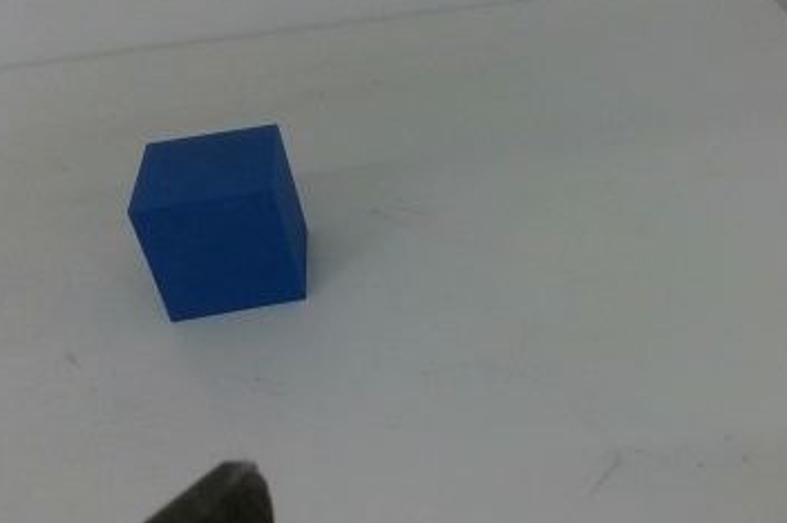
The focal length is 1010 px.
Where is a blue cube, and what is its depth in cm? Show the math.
Location: (215, 220)
Opposite edges: (202, 134), (233, 312)
Apparent span = √((233 − 202)² + (312 − 134)²) = 181 px
True span ≈ 7.1 cm
Distance from the camera = focal length × true span / apparent span = 1010 × 7.1 / 181 = 39.6 cm
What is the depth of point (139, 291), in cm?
40.7
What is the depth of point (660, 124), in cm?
48.0
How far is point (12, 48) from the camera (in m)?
0.61
